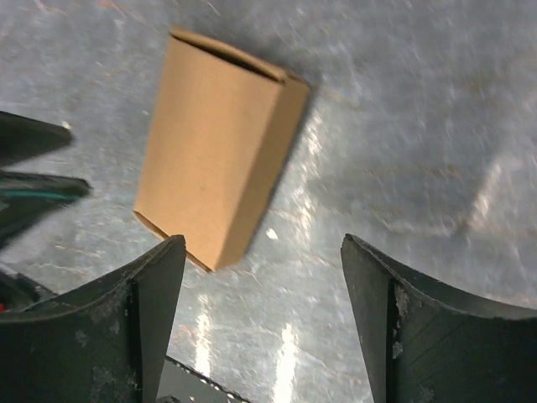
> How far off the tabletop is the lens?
7.4 in
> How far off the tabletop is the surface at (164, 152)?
1.2 in
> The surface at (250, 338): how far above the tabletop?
0.0 in
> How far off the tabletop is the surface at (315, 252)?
0.0 in
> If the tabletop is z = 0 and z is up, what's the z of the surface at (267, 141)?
1.0 in
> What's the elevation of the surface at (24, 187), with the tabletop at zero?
4.0 in
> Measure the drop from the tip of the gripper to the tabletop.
2.5 in
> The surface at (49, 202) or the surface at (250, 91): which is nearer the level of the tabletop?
The surface at (250, 91)
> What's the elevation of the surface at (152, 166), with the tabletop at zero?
1.2 in
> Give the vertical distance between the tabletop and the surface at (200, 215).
1.2 in
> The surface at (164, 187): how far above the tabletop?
1.2 in
